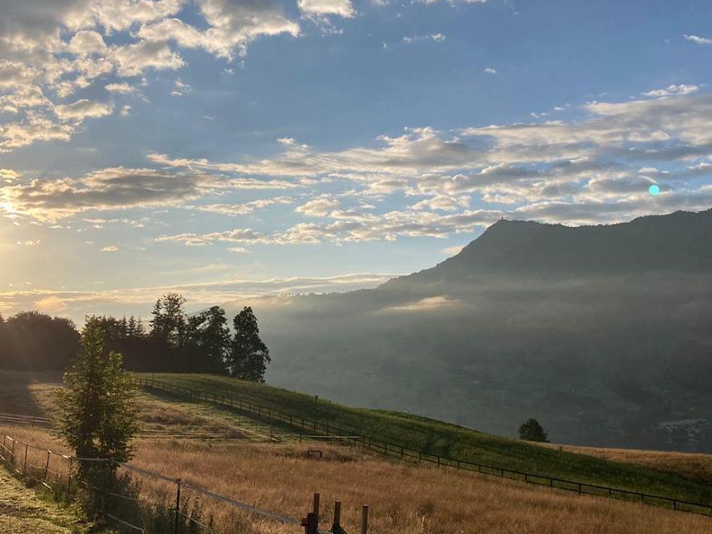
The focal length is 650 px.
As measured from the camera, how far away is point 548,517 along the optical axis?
2880 centimetres

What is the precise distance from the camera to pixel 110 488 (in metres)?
18.3

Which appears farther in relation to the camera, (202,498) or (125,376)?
(125,376)

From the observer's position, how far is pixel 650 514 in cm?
3751

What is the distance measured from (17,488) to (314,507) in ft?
56.8

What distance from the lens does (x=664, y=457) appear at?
224 feet

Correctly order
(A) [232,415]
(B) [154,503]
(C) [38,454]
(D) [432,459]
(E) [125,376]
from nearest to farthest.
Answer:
1. (B) [154,503]
2. (E) [125,376]
3. (C) [38,454]
4. (D) [432,459]
5. (A) [232,415]

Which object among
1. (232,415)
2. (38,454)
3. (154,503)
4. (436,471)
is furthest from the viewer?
(232,415)

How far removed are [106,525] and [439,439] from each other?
58.4 metres

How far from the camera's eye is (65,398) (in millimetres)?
23933

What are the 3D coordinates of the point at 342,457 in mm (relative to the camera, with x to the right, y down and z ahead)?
(-1248, 15673, 54566)

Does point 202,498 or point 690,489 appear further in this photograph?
point 690,489

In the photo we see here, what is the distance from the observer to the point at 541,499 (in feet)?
126

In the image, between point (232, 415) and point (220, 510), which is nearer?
point (220, 510)

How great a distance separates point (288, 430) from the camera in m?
69.4

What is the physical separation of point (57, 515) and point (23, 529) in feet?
8.48

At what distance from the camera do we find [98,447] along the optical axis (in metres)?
23.5

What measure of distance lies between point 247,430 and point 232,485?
39472mm

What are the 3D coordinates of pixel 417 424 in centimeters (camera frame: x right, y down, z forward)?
(719, 1904, 8074)

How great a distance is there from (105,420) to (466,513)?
1475 cm

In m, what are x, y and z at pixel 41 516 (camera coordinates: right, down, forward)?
(-8.69, 6.89, 17.79)

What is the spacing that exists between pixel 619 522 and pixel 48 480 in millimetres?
23891

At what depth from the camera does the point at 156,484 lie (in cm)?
1986
